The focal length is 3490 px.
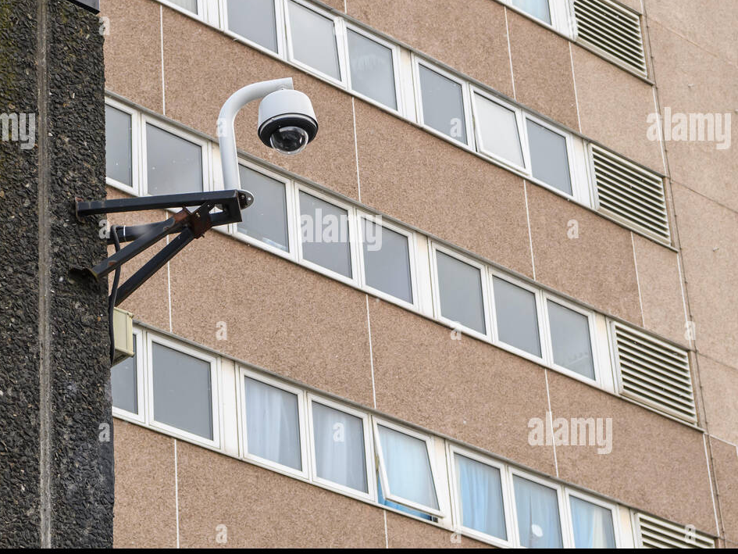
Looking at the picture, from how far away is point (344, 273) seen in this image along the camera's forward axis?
34.6 metres

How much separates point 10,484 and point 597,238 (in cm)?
2912

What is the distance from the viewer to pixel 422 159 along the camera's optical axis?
37371 mm

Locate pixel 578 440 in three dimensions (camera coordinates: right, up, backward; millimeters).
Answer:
(2258, -1761, -37667)

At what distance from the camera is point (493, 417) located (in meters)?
35.8

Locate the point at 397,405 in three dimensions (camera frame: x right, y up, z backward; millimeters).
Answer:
(274, -1246, -33954)

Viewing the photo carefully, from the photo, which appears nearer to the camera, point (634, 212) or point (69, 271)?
point (69, 271)

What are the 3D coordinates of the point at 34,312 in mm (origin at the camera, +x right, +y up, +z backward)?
(-1268, -133, -13231)

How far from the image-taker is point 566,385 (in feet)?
125

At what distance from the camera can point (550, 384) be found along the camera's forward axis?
124 ft

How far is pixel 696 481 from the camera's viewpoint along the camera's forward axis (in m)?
40.3

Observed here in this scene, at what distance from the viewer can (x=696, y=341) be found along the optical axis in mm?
42645

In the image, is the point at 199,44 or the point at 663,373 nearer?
the point at 199,44

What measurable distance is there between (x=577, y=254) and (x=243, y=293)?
351 inches

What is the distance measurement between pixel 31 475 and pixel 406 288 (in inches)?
916

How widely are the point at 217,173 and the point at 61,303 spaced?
20.0 m

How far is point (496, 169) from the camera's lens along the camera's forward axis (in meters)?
39.2

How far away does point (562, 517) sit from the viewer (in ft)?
120

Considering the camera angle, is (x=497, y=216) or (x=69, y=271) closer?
(x=69, y=271)

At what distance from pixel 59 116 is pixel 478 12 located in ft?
88.5

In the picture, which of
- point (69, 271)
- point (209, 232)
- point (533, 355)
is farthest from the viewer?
point (533, 355)

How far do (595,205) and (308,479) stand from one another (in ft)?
36.0

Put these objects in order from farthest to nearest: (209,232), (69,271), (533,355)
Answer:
(533,355) → (209,232) → (69,271)
